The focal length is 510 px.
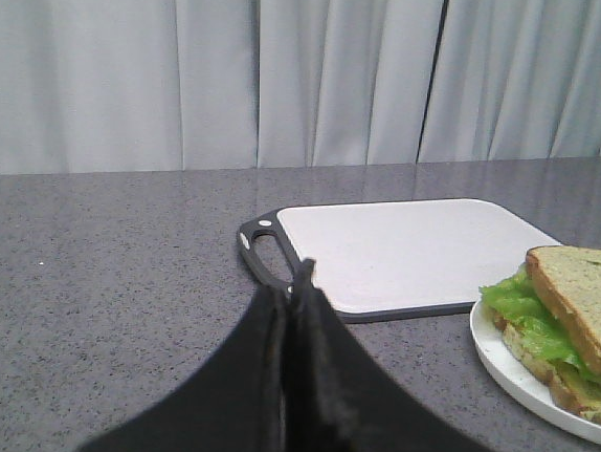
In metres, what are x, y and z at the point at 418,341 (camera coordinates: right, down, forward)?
(0.094, 0.091, 0.415)

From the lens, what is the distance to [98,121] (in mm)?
717

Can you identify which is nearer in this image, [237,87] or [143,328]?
[143,328]

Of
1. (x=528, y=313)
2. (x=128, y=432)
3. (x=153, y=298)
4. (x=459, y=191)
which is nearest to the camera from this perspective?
(x=128, y=432)

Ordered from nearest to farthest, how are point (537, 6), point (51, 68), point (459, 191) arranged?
1. point (51, 68)
2. point (459, 191)
3. point (537, 6)

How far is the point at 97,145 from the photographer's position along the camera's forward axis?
0.730 metres

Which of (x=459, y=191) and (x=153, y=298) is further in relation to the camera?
(x=459, y=191)

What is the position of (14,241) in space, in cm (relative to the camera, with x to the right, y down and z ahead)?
(-29.5, 1.6, 53.1)

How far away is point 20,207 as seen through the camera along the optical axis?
61.3 centimetres

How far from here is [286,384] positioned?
109mm

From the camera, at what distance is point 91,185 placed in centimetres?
69.2

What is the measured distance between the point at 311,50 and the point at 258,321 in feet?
2.330

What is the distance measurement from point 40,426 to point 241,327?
10.95 inches

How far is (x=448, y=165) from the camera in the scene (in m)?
0.876

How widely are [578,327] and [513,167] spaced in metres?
0.600

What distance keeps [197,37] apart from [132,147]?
0.601 ft

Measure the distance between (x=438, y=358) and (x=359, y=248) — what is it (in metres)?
0.177

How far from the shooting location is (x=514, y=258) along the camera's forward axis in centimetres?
54.5

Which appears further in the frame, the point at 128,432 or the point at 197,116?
the point at 197,116

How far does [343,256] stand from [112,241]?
0.801ft

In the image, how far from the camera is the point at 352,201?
2.263 ft

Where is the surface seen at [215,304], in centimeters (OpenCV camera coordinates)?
(-7.4, 6.8, 44.6)

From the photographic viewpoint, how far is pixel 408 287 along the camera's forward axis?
0.477 meters
